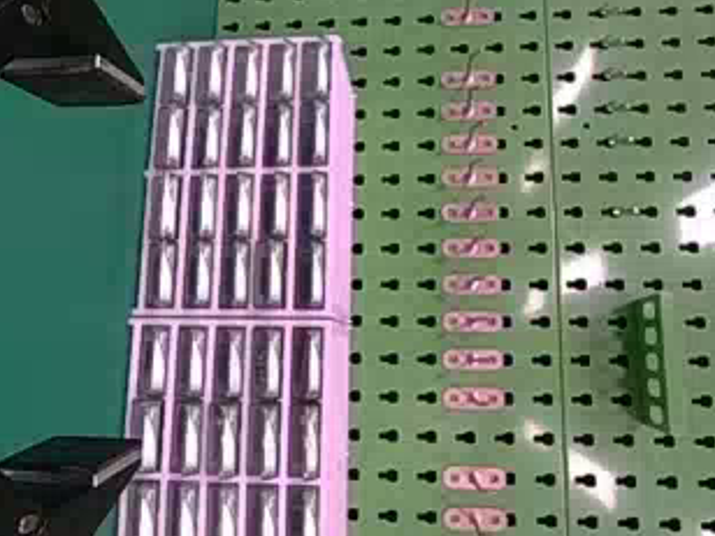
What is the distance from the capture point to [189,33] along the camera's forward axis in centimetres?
68.7

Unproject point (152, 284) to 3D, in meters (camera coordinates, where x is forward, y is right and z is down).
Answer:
(0.561, -0.226, 0.018)

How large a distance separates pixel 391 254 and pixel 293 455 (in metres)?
0.296

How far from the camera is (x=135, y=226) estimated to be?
1.863 feet

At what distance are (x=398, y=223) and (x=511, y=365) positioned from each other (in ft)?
0.807

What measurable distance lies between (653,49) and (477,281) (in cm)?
42.0

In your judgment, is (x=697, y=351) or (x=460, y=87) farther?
(x=460, y=87)

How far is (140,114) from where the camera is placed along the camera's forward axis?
57.6 centimetres

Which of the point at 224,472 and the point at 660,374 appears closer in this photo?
the point at 224,472

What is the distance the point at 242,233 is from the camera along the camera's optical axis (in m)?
0.553

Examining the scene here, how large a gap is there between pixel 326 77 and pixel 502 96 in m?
0.279

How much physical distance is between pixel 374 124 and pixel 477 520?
1.799 feet

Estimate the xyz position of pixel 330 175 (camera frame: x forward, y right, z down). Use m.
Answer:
(0.562, -0.029, -0.104)

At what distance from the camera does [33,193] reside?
0.422 metres

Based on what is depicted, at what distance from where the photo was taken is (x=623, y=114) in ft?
2.232

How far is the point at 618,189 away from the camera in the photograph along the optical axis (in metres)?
0.665

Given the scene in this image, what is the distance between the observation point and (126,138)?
54.9 cm

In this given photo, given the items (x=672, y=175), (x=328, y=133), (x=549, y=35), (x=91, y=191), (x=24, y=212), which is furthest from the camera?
(x=549, y=35)

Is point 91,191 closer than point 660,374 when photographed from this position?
Yes

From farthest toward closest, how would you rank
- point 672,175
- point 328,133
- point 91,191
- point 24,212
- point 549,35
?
point 549,35 > point 672,175 > point 328,133 > point 91,191 > point 24,212

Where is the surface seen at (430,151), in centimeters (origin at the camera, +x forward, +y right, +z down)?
(70.7, 10.4, -16.4)

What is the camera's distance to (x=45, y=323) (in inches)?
17.07

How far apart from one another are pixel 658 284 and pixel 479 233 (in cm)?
24.2
